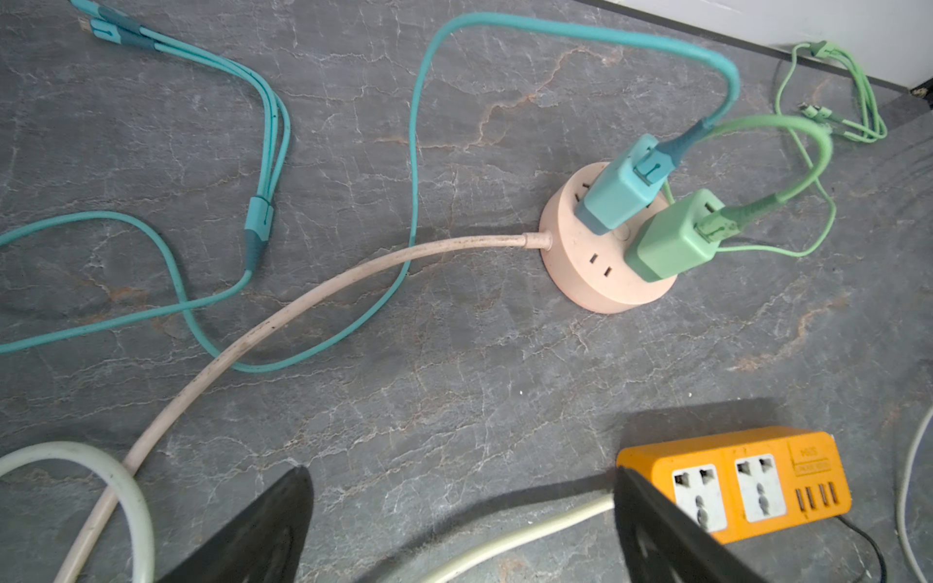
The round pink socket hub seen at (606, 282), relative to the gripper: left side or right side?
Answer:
Right
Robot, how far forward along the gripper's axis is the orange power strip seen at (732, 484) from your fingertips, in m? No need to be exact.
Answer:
0.07 metres
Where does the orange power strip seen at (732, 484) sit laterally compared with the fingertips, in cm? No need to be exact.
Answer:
17 centimetres right
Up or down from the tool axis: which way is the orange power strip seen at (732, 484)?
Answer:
Down
